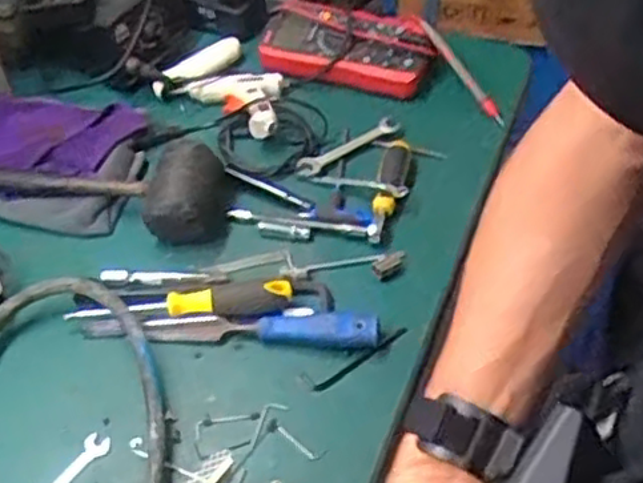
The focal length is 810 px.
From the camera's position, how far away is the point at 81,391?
701 millimetres

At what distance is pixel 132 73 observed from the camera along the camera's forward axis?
0.898 m

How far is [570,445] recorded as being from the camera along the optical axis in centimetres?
44.2

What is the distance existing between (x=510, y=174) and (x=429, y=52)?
18.06 inches

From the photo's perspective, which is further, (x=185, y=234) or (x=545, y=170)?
(x=185, y=234)

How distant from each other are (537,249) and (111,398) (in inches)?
16.04

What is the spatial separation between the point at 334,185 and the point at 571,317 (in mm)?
405

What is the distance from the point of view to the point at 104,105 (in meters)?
0.877

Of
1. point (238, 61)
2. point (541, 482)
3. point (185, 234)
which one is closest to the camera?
point (541, 482)

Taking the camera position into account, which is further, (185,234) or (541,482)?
(185,234)

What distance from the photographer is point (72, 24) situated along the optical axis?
86.6 centimetres

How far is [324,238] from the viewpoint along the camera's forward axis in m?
0.804

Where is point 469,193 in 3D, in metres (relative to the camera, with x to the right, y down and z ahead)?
(0.144, -0.045, 0.834)

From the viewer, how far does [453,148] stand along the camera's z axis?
875mm

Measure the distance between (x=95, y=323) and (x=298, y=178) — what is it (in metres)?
0.257

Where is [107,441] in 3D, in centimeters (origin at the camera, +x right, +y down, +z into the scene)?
(-18.7, 17.3, 67.4)

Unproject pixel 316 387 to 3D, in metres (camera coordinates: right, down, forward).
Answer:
(-0.006, 0.129, 0.705)

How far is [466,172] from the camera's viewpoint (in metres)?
0.857

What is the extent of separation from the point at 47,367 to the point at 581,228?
1.585 ft

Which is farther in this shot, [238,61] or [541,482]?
[238,61]

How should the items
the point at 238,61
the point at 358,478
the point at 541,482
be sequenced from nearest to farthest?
1. the point at 541,482
2. the point at 358,478
3. the point at 238,61

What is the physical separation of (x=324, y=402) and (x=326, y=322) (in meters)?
0.072

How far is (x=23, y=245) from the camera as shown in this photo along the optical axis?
785mm
